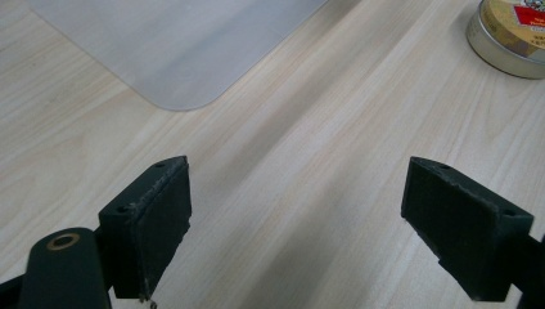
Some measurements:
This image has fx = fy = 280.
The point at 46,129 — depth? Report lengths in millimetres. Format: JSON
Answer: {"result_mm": 154}
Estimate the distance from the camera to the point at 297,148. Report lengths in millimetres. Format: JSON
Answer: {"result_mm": 156}
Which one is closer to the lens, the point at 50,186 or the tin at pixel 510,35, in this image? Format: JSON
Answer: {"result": "point at 50,186"}
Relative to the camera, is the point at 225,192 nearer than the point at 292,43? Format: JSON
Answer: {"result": true}
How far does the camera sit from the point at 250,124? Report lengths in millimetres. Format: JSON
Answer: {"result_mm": 162}
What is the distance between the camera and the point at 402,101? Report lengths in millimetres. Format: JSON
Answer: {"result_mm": 174}
